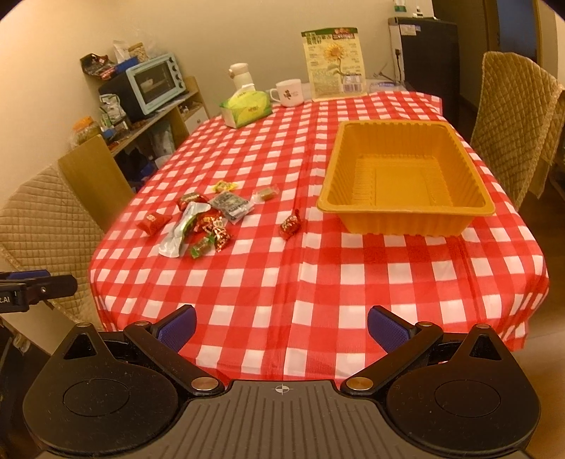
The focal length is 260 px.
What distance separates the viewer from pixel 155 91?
1218mm

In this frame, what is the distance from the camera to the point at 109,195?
102.1 cm

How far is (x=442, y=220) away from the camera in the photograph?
27.2 cm

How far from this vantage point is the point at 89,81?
99.7 centimetres

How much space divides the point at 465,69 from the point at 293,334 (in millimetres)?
3498

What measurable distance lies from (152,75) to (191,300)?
148.0 centimetres

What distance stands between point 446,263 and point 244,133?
0.626 metres

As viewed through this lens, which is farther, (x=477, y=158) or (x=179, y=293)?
(x=477, y=158)

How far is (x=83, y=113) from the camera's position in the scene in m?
1.004

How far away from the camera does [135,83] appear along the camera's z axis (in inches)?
40.76

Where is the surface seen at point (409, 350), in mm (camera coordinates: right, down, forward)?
(39, 32, 69)

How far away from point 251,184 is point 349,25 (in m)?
1.277

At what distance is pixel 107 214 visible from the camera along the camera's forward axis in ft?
3.647

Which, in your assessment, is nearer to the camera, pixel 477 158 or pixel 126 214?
pixel 477 158

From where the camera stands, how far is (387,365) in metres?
0.064

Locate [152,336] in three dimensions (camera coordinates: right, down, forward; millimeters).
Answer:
(-44, 31, 78)

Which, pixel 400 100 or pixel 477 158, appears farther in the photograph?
pixel 400 100

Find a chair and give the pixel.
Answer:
(511, 123)
